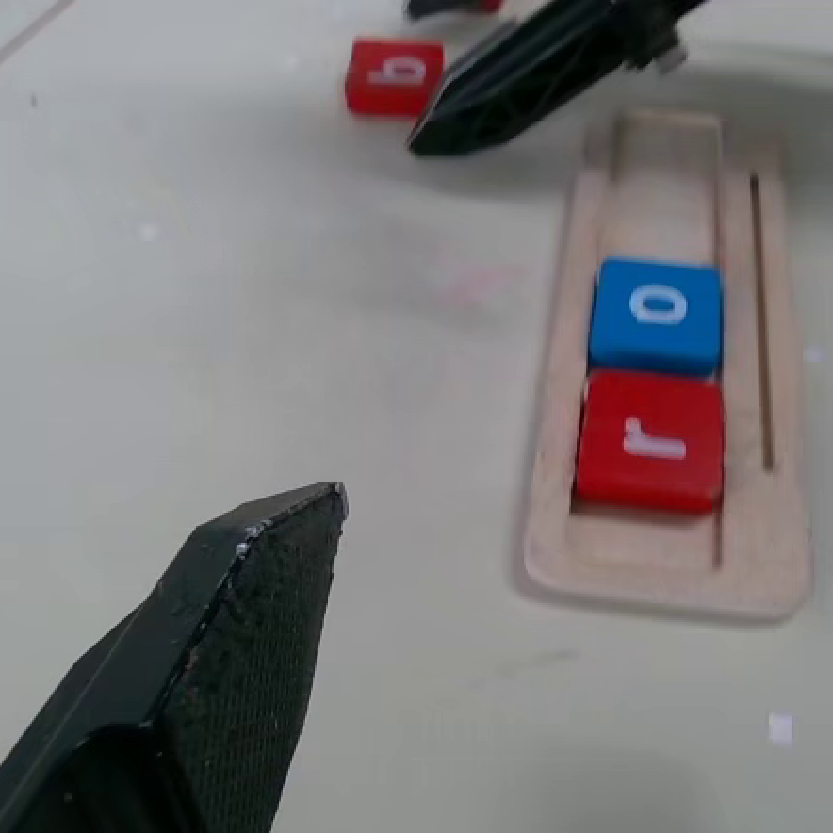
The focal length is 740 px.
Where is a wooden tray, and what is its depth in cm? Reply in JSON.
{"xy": [675, 187], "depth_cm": 21.1}
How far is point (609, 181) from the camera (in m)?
0.211
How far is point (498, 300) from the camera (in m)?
0.187
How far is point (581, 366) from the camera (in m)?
0.174
